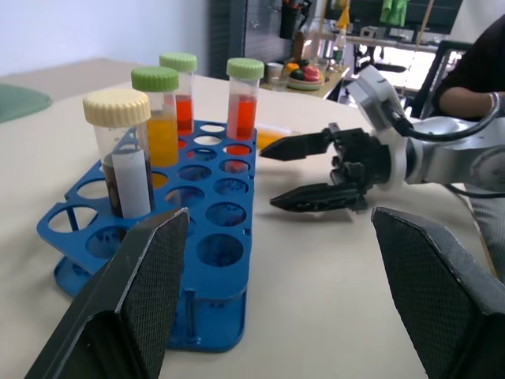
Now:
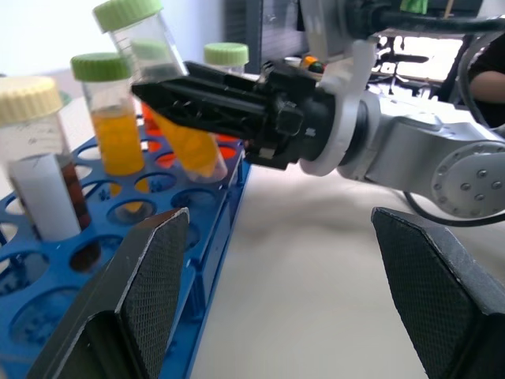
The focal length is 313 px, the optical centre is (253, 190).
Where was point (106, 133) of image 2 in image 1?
[153, 133]
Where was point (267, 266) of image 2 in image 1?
[280, 243]
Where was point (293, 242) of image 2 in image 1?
[298, 225]
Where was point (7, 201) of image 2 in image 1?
[73, 187]
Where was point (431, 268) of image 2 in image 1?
on the gripper
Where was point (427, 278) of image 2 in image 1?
on the gripper
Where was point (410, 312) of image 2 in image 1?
on the gripper
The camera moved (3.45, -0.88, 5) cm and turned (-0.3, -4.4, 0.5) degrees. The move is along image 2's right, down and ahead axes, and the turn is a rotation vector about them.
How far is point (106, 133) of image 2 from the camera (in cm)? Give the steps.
Match in image 1: (153, 133)
Lens distortion: small
Without the rotation = (153, 133) rotated by (0.3, 4.4, -0.5) degrees = (178, 133)
Disparity in x = 178 - 106 = 72 px
Pixels from centre = 178 - 253 = -75 px
Depth = (focal length × move right - pixels from centre × move ahead) / disparity = (313 × 3.45 - (-75) × 5) / 72 = (1079.85 - (-375)) / 72 = 1454.85 / 72 = 20.2 cm
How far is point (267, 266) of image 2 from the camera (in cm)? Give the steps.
Match in image 1: (280, 243)
Lens distortion: small
Without the rotation = (280, 243) rotated by (0.3, 4.4, -0.5) degrees = (305, 241)
Disparity in x = 305 - 267 = 38 px
Pixels from centre = 305 - 253 = 52 px
Depth = (focal length × move right - pixels from centre × move ahead) / disparity = (313 × 3.45 - 52 × 5) / 38 = (1079.85 - 260) / 38 = 819.85 / 38 = 21.6 cm
